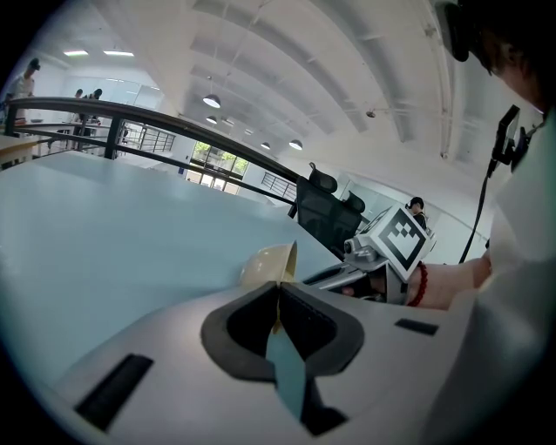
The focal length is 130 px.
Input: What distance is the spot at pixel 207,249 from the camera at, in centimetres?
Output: 23.5 cm
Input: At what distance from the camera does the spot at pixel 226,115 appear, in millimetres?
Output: 4514 mm
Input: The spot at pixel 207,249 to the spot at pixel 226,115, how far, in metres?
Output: 6.689 m
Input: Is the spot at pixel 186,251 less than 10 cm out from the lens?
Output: no
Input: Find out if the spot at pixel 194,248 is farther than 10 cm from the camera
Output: yes
